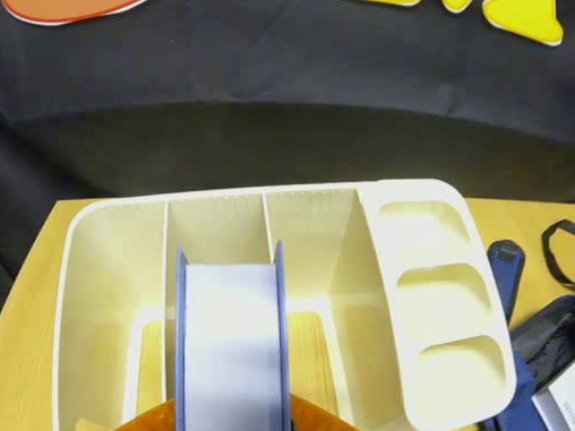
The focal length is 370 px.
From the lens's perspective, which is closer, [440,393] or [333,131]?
[440,393]

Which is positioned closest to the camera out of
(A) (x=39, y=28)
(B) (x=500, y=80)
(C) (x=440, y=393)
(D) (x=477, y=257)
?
(C) (x=440, y=393)

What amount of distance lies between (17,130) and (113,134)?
17.1 centimetres

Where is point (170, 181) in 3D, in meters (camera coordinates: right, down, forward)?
(-0.178, -0.062, 0.529)

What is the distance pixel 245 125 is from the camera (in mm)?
464

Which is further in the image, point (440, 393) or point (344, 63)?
point (344, 63)

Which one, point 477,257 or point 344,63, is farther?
point 344,63

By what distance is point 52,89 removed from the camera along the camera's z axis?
39.2 centimetres

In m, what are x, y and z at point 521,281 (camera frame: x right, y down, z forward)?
(0.363, 0.100, 0.457)

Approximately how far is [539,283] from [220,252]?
0.49m

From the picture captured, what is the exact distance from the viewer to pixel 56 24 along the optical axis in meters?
0.33

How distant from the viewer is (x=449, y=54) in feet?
1.31

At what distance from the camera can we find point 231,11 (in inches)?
14.27

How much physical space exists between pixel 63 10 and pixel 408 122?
0.49 m

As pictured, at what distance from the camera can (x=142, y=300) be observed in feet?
1.16

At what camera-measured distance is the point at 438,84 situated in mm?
430

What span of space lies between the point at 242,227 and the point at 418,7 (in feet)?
1.24

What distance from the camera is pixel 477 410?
0.20 metres

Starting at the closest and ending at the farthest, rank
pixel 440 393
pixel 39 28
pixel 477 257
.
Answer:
pixel 440 393 < pixel 477 257 < pixel 39 28

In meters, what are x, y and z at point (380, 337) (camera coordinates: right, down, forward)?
(0.074, 0.104, 0.254)

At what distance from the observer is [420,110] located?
0.45 metres

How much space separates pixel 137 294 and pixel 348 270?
0.723ft

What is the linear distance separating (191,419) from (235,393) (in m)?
0.02
